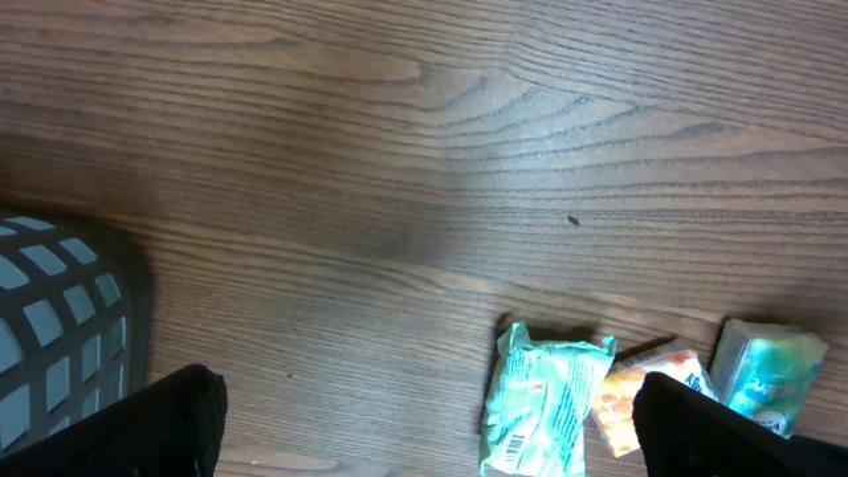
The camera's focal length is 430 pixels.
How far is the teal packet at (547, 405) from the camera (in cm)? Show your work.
Real size ~ 6.4 cm
Endpoints: (487, 396), (587, 412)
Size in the image = sqrt((587 - 487)**2 + (412 - 396)**2) = 101 px
Distance = focal length * real size / size in the image = 430 * 6.4 / 101 = 27.2 cm
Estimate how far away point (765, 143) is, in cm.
26.1
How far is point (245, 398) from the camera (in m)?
0.307
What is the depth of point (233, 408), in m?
0.309
